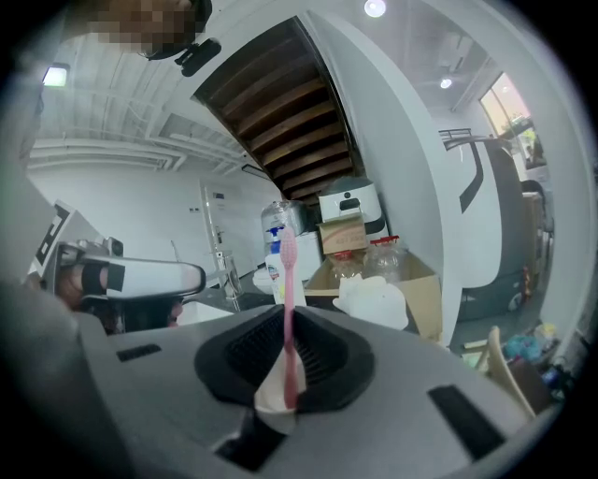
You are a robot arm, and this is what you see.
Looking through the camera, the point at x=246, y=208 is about 313 cm away.
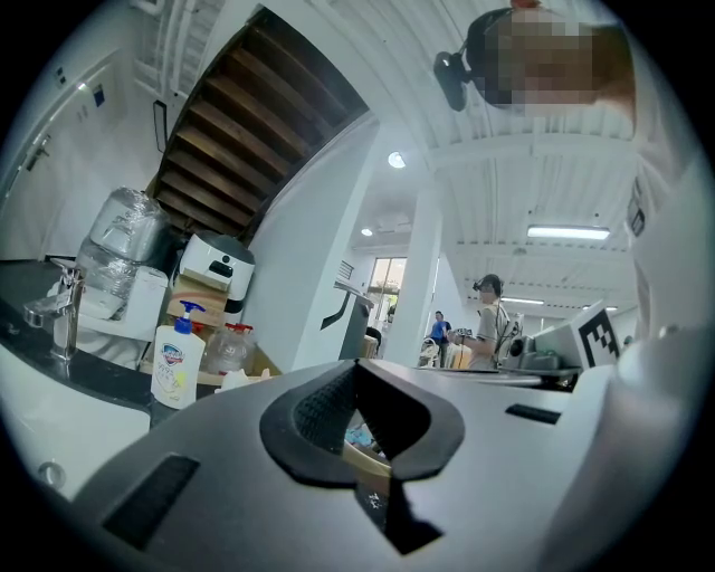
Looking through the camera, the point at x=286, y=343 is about 75 cm away.
